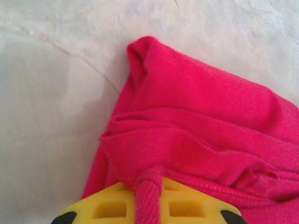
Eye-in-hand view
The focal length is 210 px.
The direct distance between the spot at <290, 22> and the shirt at pixel <207, 125> works out to 11 centimeters.
In this image, the depth of the spot at <257, 74> is roughly 14 centimeters.
The image puts the shirt at pixel <207, 125> at a depth of 10 centimeters.
The depth of the spot at <156, 43> is 9 centimeters.
The camera sees the spot at <195, 171> at a depth of 10 centimeters.
